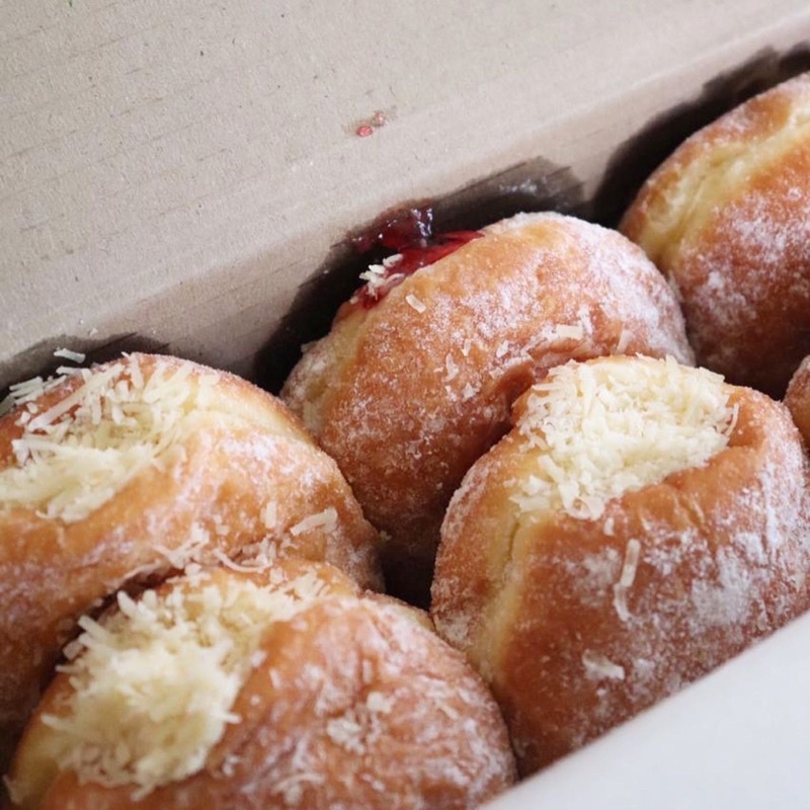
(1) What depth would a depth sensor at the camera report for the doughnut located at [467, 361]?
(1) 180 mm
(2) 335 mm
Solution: 2
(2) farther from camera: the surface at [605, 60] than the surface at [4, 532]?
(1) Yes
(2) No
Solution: 1
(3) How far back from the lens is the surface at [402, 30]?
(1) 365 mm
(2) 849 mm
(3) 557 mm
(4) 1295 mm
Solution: 1
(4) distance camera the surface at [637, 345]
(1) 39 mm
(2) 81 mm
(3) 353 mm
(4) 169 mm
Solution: 3
